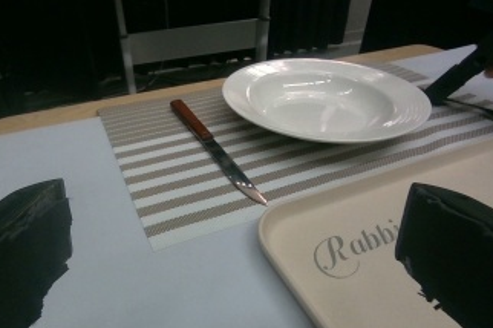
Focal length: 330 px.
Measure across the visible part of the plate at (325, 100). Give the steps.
Real size: about 20.7 cm
Edge pixels: (222, 88), (429, 113)
Apparent size = sqrt((429 - 222)^2 + (113 - 88)^2) = 209 px
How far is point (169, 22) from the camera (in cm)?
186.3
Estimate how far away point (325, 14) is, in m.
2.39
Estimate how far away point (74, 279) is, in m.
0.22
